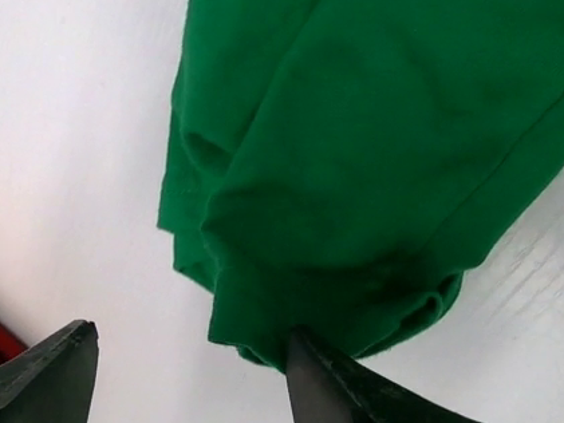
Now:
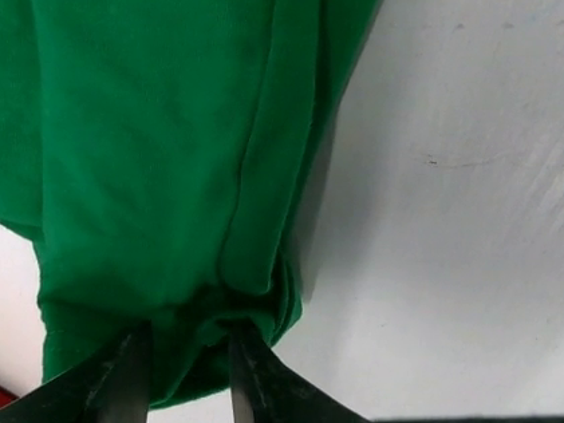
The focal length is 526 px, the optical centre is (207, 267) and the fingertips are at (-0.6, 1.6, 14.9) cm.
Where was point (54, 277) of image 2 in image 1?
[225, 205]
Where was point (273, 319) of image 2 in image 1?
[435, 311]
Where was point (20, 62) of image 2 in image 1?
out of view
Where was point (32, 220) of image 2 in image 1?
[228, 144]
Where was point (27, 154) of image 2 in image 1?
[256, 74]
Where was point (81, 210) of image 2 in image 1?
[293, 154]
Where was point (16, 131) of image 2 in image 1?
[257, 46]
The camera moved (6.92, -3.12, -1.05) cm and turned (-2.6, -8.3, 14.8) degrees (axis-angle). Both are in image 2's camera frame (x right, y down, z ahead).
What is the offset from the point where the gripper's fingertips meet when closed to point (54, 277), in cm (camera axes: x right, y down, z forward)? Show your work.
In image 1: (225, 205)
Lens distortion: small
Corrected for the turn = (225, 205) rotated by (2.6, 8.3, -14.8) degrees = (282, 167)
Parallax in x = 282 - 54 = 228 px
Pixels from centre = 282 - 207 = 75 px
Depth = (focal length * move right - pixels from centre * move ahead) / parallax = (526 * 6.92 - 75 * (-1.05)) / 228 = (3639.92 - (-78.75)) / 228 = 3718.67 / 228 = 16.3 cm
Right of the camera = (x - centre x) * depth / focal length = (54 - 207) * 16.3 / 526 = -4.7 cm
Down from the camera = (y - centre y) * depth / focal length = (277 - 267) * 16.3 / 526 = 0.3 cm
From the fingertips = (right, down, depth) - fingertips = (-4.7, 0.3, 16.3) - (-0.6, 1.6, 14.9) = (-4.1, -1.3, 1.4) cm
Between the fingers? no
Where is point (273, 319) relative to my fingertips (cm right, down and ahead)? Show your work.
In image 1: (435, 311)
Lens distortion: small
Corrected for the turn = (435, 311) rotated by (2.6, 8.3, -14.8) degrees = (532, 215)
Parallax in x = 532 - 273 = 259 px
Pixels from centre = 532 - 207 = 325 px
Depth = (focal length * move right - pixels from centre * move ahead) / parallax = (526 * 6.92 - 325 * (-1.05)) / 259 = (3639.92 - (-341.25)) / 259 = 3981.17 / 259 = 15.4 cm
Right of the camera = (x - centre x) * depth / focal length = (273 - 207) * 15.4 / 526 = 1.9 cm
Down from the camera = (y - centre y) * depth / focal length = (319 - 267) * 15.4 / 526 = 1.5 cm
From the fingertips = (right, down, depth) - fingertips = (1.9, 1.5, 15.4) - (-0.6, 1.6, 14.9) = (2.5, -0.1, 0.5) cm
Between the fingers? maybe
